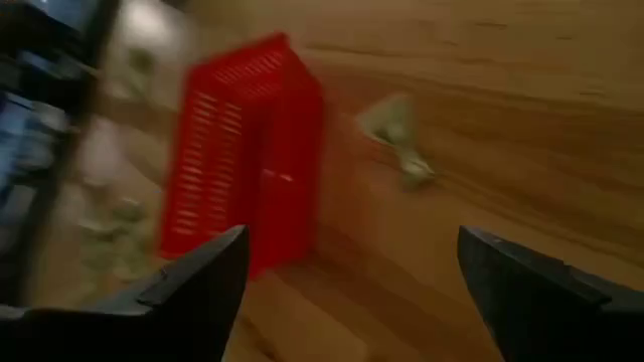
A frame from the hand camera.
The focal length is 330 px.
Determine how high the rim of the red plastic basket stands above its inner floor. 54 mm
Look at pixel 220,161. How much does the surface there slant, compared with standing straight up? 9°
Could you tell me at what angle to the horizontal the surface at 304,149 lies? 79°
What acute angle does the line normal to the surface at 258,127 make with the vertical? 4°
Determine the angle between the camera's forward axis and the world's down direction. 37°
